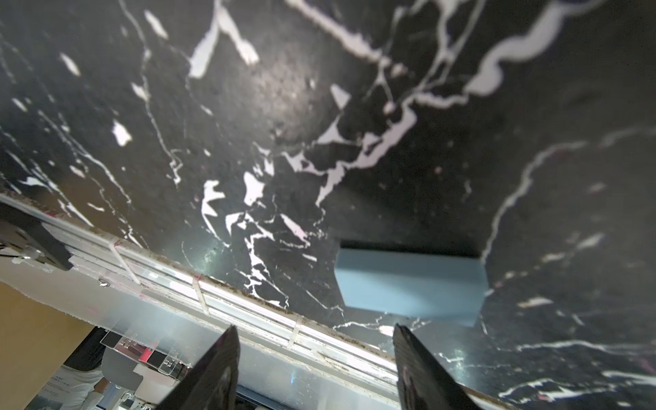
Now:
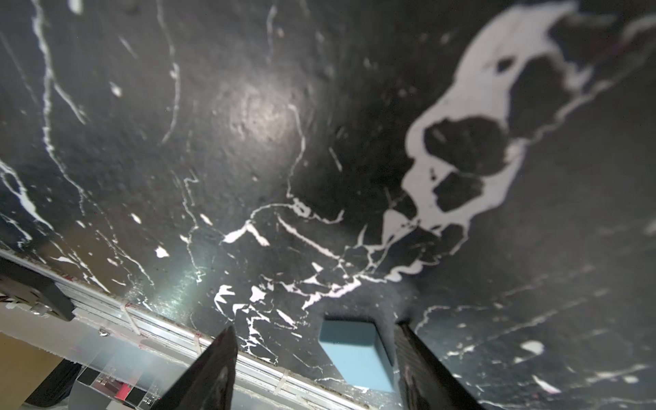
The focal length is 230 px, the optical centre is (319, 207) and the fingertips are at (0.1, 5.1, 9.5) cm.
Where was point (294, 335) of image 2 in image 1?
[306, 257]
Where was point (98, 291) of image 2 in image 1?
[84, 227]
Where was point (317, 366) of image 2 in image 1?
[336, 305]
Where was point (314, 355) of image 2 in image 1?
[332, 289]
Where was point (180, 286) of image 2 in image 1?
[159, 197]
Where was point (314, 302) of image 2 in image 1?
[335, 187]
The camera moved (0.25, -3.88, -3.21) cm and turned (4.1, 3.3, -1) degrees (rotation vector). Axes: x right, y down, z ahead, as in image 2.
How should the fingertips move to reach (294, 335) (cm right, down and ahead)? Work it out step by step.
In image 1: (306, 257)
Lens distortion: small, but non-square pixels can throw off triangulation
Estimated depth ≈ 12.5 cm
Right of the camera ≈ -1.4 cm
Down from the camera ≈ 6.5 cm
From the fingertips = (right, down, depth) - fingertips = (-1.4, 6.5, 12.5) - (0.1, 5.1, 9.5) = (-1.5, 1.4, 3.0) cm
Would the fingertips close on that exact spot? no
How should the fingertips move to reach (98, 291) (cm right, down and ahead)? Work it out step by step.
In image 1: (84, 227)
Lens distortion: small, but non-square pixels can throw off triangulation
Estimated depth ≈ 17.5 cm
Right of the camera ≈ -16.8 cm
Down from the camera ≈ 6.0 cm
From the fingertips = (right, down, depth) - fingertips = (-16.8, 6.0, 17.5) - (0.1, 5.1, 9.5) = (-16.9, 0.9, 8.0) cm
Would the fingertips close on that exact spot? no
